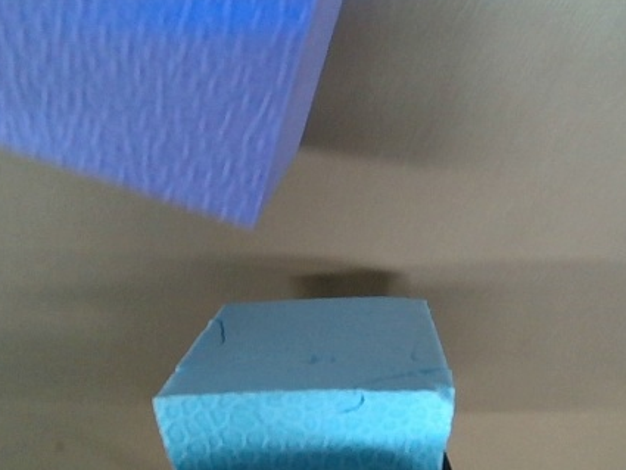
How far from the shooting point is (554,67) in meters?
0.163

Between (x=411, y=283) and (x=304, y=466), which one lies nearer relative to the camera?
(x=304, y=466)

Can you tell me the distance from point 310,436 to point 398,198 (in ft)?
0.322

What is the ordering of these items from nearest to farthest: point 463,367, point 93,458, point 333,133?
point 333,133 → point 463,367 → point 93,458

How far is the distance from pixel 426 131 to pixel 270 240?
0.215ft

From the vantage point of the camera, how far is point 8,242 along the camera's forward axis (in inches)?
8.55

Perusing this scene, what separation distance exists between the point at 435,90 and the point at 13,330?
0.614 ft

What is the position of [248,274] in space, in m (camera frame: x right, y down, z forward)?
(-0.023, 0.014, 0.208)

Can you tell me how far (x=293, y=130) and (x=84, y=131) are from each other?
5.0 centimetres

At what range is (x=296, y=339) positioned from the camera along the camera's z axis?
0.132 meters

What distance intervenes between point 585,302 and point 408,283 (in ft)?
0.208

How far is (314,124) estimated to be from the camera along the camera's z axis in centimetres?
18.2

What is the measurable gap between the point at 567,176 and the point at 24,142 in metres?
0.150

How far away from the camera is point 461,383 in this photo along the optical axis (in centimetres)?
21.6

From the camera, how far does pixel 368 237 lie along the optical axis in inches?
7.70

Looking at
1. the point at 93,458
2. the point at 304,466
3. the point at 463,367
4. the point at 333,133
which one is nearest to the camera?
the point at 304,466

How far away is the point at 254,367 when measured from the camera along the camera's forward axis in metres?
0.118

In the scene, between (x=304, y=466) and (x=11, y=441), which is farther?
(x=11, y=441)

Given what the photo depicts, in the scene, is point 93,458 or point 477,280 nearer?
point 477,280

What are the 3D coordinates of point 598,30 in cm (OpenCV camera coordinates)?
(8.2, -5.9, 15.7)

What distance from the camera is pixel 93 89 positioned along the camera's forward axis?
0.113 meters

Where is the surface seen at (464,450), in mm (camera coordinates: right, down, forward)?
(63, 90, 231)

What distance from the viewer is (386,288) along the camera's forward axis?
0.203 meters
